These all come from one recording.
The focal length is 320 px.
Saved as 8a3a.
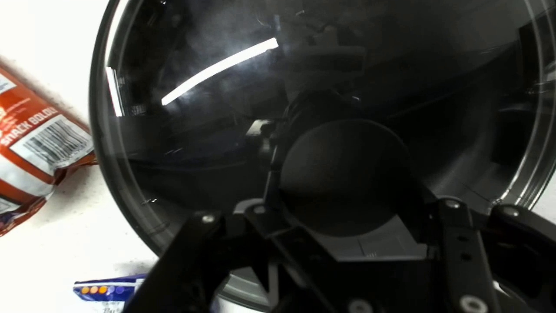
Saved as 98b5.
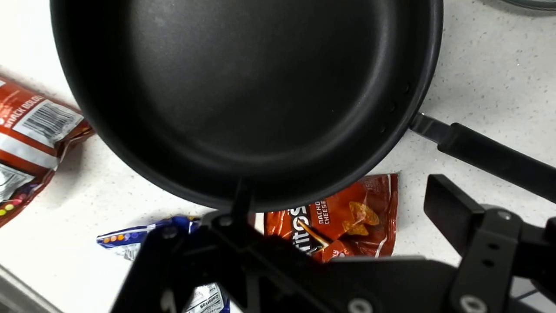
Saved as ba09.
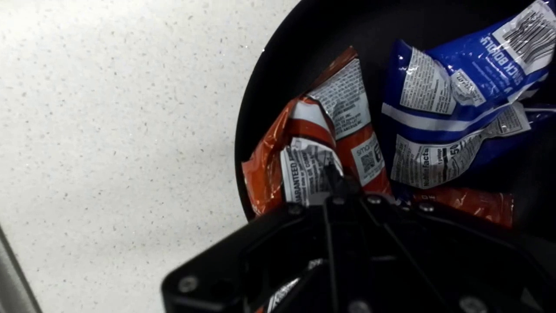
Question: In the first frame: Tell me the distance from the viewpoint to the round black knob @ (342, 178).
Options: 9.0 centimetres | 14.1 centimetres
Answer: 14.1 centimetres

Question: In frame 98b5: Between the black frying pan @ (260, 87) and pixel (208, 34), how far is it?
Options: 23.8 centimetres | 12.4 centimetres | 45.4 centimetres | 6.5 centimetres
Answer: 6.5 centimetres

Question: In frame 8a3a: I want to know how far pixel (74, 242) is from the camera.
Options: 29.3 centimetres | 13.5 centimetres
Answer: 29.3 centimetres

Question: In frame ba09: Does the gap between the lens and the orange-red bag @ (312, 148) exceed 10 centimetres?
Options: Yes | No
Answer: Yes

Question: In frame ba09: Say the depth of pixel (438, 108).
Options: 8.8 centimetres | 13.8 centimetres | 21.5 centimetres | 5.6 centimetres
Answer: 21.5 centimetres

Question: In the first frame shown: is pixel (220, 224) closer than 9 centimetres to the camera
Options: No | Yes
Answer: No

